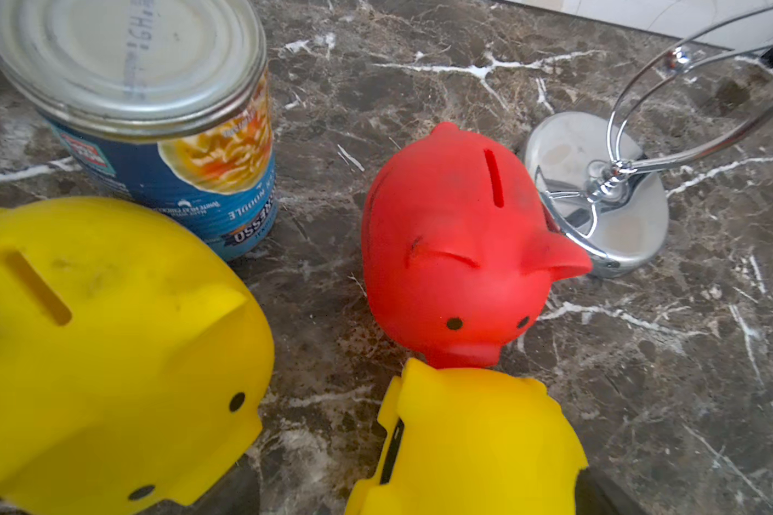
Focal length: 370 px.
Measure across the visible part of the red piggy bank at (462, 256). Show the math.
Physical size ≈ 10.4 cm
Endpoints: (379, 172), (530, 325)
Size in the image = √((530 − 379)² + (325 − 172)²) = 215 px
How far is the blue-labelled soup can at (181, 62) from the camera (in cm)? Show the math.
Physical size ≈ 8.5 cm
Endpoints: (72, 154), (251, 4)
Size in the image = √((251 − 72)² + (154 − 4)²) = 234 px
Distance = focal length × physical size ÷ size in the image = 370 × 8.5 ÷ 234 = 13.4 cm
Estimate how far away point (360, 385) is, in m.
0.22
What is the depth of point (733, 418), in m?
0.30
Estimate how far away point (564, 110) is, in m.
0.36
